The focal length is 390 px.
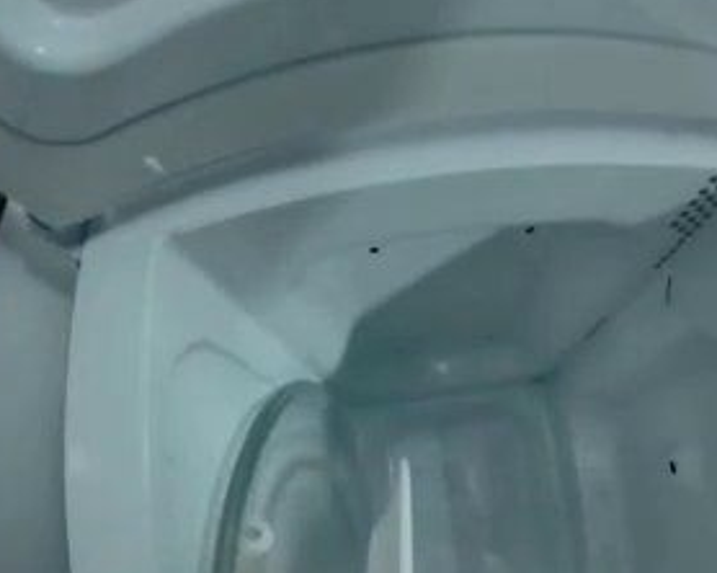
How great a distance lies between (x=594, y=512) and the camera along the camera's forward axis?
21.4cm

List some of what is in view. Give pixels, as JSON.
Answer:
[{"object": "plate", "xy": [398, 522]}]

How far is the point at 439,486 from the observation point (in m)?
0.263

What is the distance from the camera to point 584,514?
0.726 ft

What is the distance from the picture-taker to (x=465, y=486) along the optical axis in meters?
0.260

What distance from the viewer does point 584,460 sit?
0.759 feet

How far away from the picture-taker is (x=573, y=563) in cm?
21.7

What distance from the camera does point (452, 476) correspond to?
26.5cm

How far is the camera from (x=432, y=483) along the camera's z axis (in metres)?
0.265
